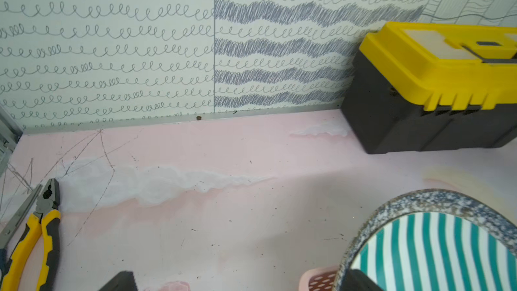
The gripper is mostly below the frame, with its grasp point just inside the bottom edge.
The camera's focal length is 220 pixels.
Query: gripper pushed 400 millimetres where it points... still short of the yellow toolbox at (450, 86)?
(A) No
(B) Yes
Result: A
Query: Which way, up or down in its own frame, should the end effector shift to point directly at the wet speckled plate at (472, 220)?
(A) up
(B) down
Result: B
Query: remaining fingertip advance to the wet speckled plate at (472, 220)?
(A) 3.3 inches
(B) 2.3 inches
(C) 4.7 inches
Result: C
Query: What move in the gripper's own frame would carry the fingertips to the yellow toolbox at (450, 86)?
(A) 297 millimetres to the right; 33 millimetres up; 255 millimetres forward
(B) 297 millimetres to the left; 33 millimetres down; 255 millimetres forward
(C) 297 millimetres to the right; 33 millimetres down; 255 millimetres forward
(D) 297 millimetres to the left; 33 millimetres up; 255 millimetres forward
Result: A
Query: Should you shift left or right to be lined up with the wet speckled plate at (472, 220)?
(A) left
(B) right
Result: B
